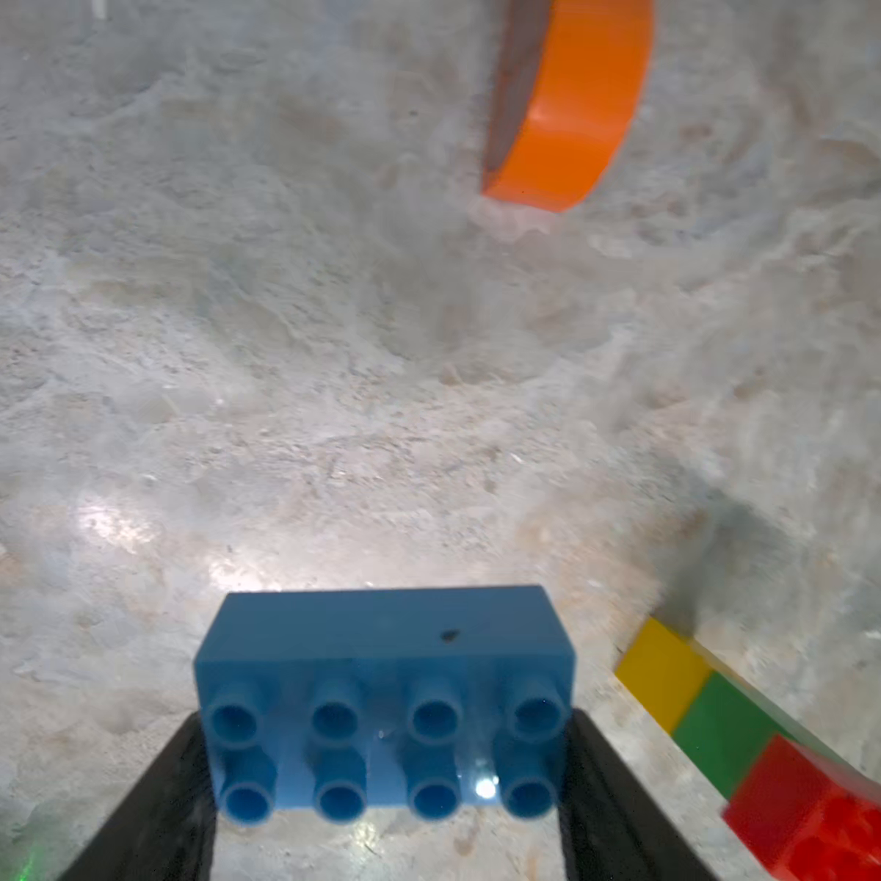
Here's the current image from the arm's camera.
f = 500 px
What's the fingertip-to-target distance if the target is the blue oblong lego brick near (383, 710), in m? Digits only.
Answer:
0.017
